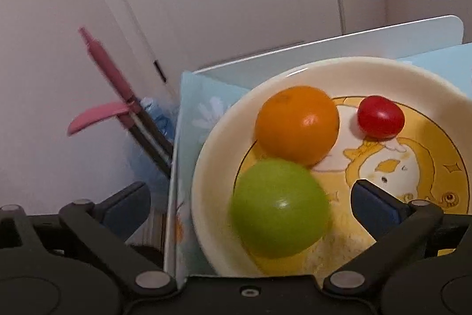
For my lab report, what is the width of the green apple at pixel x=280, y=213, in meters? ~0.050 meters
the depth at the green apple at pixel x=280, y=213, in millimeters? ~159 millimeters
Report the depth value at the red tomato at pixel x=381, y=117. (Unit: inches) ~8.4 inches
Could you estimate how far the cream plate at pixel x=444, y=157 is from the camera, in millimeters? ~199 millimeters
